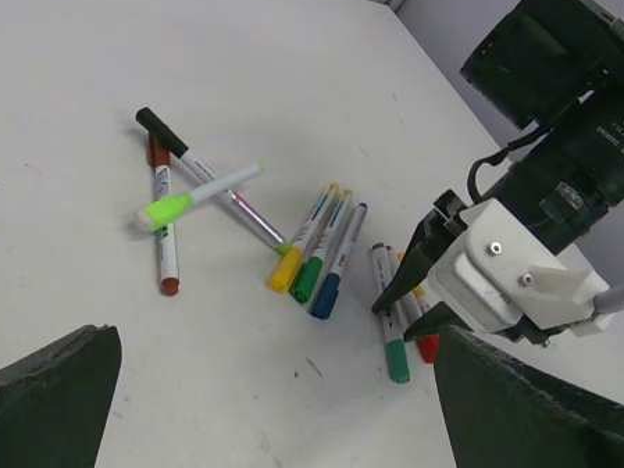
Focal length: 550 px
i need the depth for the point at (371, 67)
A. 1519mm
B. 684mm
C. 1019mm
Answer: B.
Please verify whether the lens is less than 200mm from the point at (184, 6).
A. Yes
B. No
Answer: B.
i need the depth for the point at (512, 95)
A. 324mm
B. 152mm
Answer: A.
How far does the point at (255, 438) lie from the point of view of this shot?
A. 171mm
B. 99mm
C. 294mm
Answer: C.
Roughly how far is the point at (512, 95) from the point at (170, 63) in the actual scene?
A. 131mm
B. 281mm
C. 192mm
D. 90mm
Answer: B.
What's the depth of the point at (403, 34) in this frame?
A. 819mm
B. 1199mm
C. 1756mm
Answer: A.
